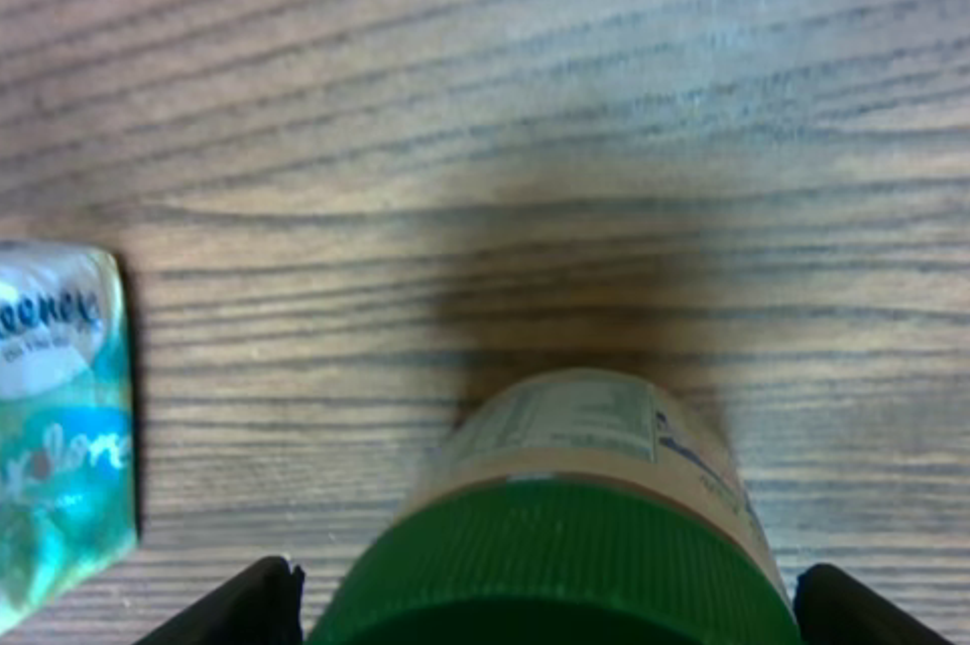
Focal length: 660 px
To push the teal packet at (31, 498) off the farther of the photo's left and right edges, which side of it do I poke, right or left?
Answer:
left
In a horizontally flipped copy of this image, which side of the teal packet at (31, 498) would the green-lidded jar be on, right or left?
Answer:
left
